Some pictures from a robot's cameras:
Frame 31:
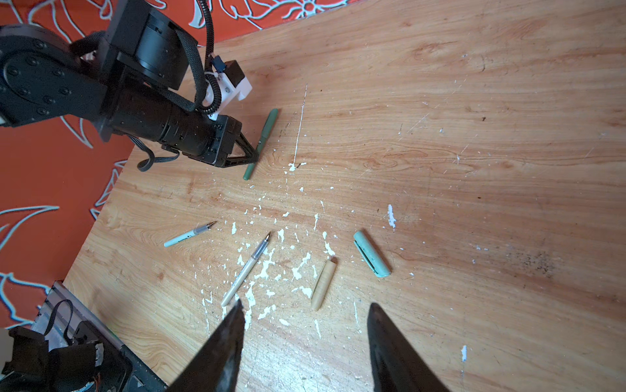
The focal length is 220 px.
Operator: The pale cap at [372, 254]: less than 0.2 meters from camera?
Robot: Nope.
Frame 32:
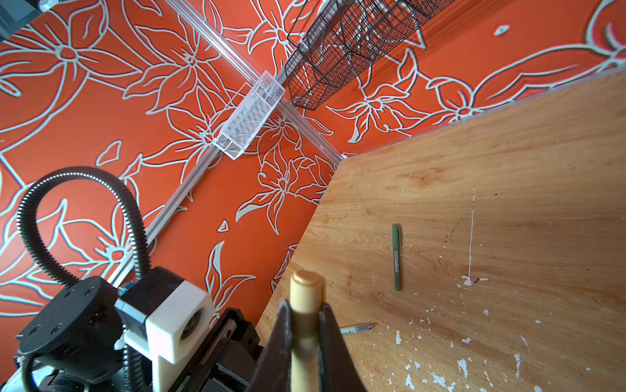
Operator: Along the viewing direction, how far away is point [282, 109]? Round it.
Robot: 0.88 meters.
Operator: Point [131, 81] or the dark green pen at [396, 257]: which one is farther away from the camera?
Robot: Point [131, 81].
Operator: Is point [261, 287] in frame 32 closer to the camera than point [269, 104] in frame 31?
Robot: Nope.
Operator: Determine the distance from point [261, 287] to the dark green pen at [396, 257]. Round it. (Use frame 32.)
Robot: 0.52 meters.
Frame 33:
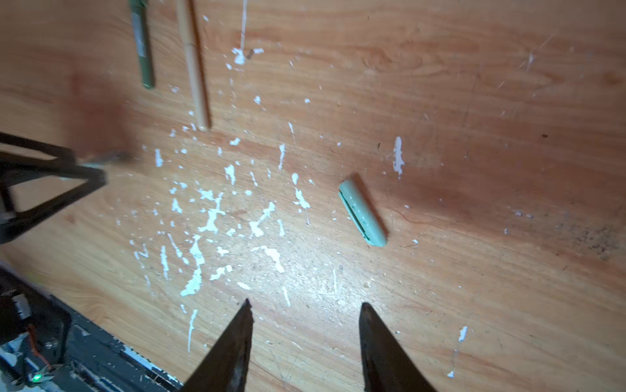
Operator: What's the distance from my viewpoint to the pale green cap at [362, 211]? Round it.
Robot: 0.18 meters.
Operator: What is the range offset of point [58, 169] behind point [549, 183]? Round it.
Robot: 0.04 meters.
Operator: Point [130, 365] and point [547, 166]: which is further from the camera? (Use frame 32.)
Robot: Point [547, 166].
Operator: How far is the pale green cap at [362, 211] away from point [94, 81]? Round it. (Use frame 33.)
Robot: 0.36 meters.
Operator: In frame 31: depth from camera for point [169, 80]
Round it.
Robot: 0.25 meters.
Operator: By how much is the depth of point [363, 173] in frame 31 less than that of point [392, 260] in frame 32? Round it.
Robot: 0.15 meters.
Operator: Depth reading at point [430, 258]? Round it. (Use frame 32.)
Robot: 0.40 meters.
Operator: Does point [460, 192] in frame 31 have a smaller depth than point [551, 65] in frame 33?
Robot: Nope.
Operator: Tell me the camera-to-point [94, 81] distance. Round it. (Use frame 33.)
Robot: 0.28 meters.
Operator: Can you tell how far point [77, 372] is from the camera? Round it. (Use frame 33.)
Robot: 0.31 meters.
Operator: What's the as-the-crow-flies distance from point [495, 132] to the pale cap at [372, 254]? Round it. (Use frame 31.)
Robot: 0.20 meters.
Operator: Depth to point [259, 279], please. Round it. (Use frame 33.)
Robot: 0.22 meters.
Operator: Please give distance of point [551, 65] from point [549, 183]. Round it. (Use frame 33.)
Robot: 0.07 meters.
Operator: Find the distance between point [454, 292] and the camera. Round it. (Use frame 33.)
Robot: 0.17 meters.
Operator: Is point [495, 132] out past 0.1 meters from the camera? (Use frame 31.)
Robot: Yep.
